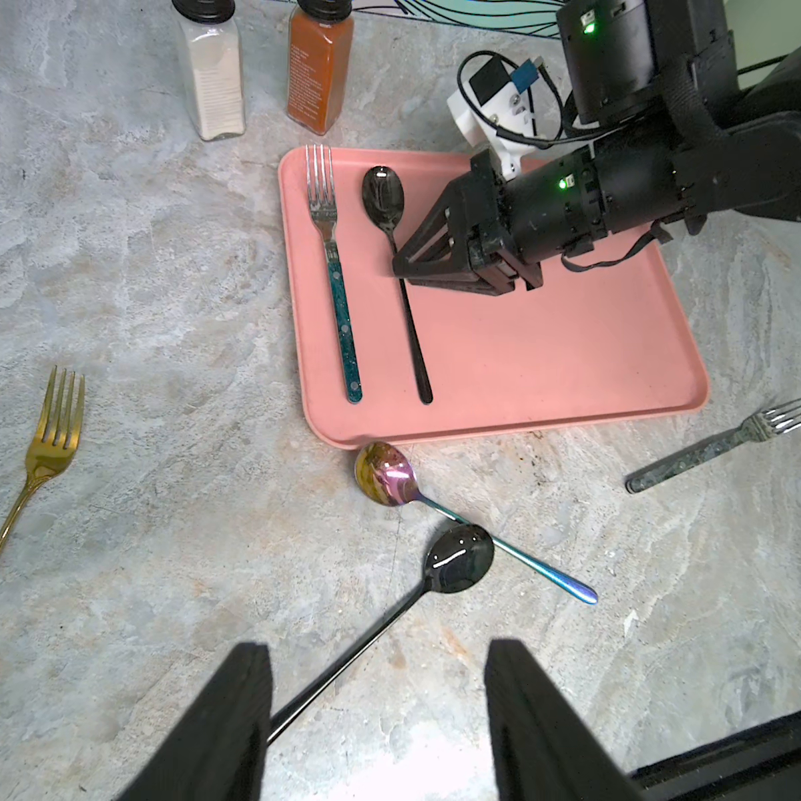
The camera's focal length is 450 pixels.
Which is nearer the gripper, the black spoon seen at 460,557 or the pink tray seen at 580,352? Use a full sentence. -> Comparing the pink tray seen at 580,352 with the black spoon seen at 460,557, the fingertips are nearer to the black spoon.
pointing line of jaws within 2 inches of the iridescent spoon seen at 384,471
(yes/no) -> No
i need the depth for the iridescent spoon seen at 384,471
Use inches. Roughly is fine. Use a full sentence. -> The depth of the iridescent spoon seen at 384,471 is 12 inches.
